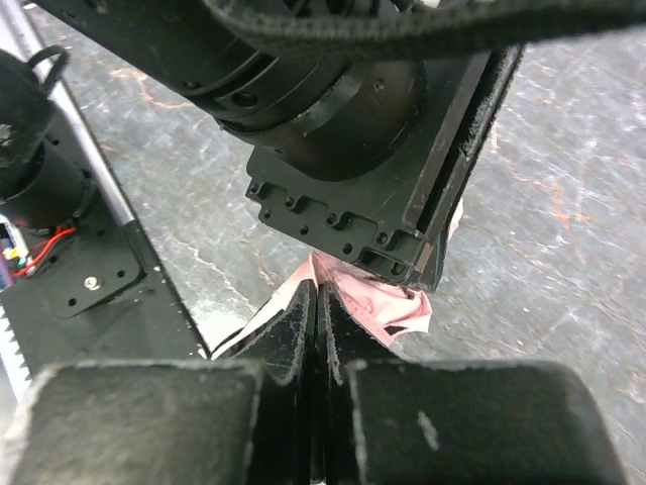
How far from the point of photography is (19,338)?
0.962 ft

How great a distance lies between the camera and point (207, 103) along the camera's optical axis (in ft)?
0.31

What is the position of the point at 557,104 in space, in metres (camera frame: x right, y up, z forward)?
(0.220, 0.129, 0.364)

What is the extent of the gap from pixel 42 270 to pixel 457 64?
327 mm

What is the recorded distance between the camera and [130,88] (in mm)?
371

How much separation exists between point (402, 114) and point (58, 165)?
0.28 metres

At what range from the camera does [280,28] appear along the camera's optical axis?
0.07 meters

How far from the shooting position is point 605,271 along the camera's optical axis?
313 millimetres

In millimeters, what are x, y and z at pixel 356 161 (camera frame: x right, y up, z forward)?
(11, 25, 120)

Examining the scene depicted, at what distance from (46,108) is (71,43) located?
0.21 metres

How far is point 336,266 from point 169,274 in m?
0.20

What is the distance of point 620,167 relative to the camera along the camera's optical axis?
34.3 cm

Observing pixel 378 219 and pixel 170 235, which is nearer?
pixel 378 219

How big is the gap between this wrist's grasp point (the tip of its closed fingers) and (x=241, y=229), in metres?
0.19

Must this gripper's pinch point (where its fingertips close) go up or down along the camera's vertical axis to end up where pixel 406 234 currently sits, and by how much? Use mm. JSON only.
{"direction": "up", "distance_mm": 20}

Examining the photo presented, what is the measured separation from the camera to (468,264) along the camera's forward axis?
1.033 ft

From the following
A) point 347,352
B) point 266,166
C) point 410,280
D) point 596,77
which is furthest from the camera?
point 596,77

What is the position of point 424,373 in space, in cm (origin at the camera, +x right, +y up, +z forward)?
(0.9, -1.1, 3.4)

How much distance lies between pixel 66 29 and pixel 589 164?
1.695 feet

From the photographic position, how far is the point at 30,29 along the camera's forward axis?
0.39 m

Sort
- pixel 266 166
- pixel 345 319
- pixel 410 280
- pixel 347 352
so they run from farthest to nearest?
pixel 266 166
pixel 410 280
pixel 345 319
pixel 347 352

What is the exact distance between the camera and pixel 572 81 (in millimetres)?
373

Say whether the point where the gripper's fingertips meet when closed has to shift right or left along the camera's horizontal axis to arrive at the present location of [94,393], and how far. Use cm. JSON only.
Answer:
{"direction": "left", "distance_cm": 1.7}

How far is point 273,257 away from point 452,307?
0.478 feet

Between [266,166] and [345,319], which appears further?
[266,166]

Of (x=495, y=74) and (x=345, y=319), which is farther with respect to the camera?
(x=495, y=74)

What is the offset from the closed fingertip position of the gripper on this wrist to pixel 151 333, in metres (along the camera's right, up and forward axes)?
(-0.125, -0.050, 0.147)
